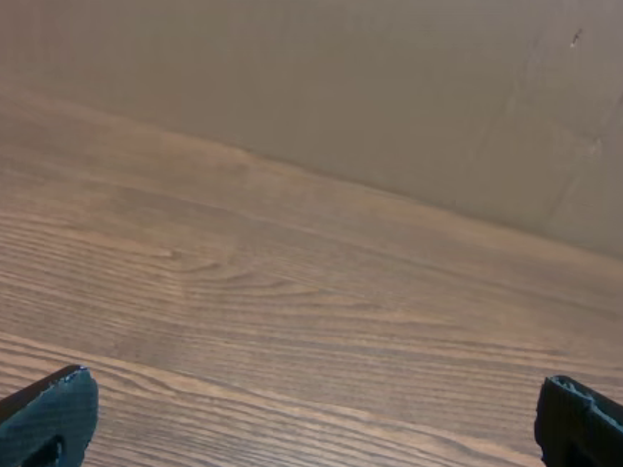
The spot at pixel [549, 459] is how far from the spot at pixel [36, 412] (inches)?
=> About 3.7 inches
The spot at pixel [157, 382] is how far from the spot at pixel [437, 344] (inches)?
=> About 8.9 inches
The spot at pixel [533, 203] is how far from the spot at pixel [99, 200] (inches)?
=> About 21.8 inches
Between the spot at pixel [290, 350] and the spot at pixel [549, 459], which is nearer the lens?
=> The spot at pixel [549, 459]
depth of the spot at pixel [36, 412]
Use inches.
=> About 3.0 inches
